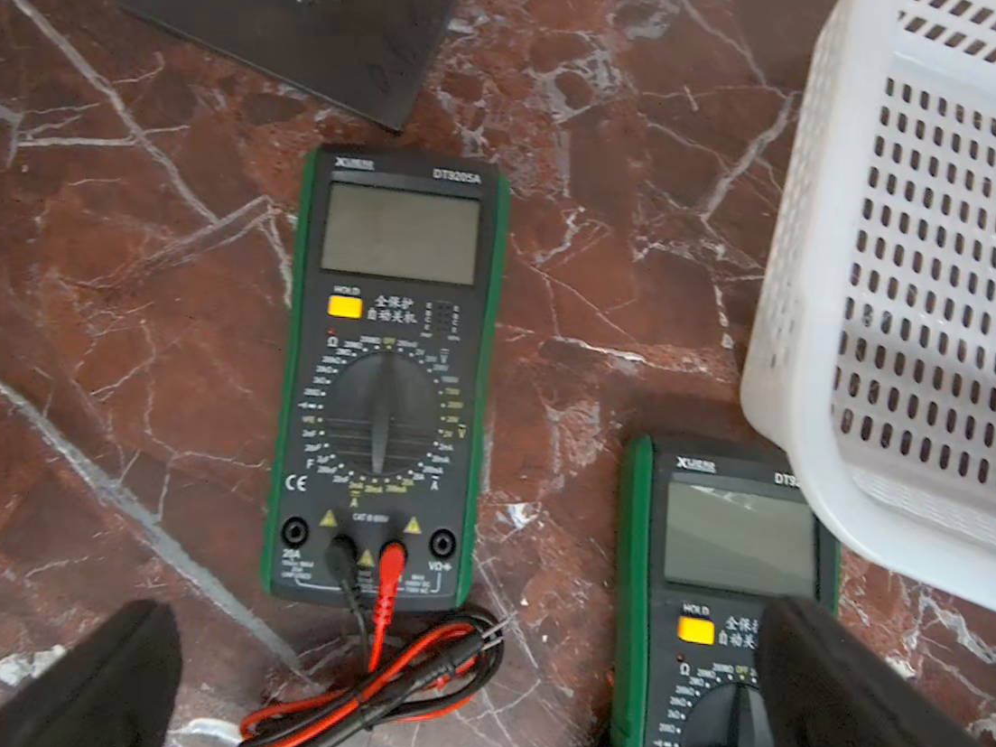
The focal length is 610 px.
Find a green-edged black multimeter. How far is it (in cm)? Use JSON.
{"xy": [400, 227], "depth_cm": 25.1}
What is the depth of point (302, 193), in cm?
25.1
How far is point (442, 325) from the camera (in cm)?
24.3
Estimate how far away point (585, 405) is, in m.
0.270
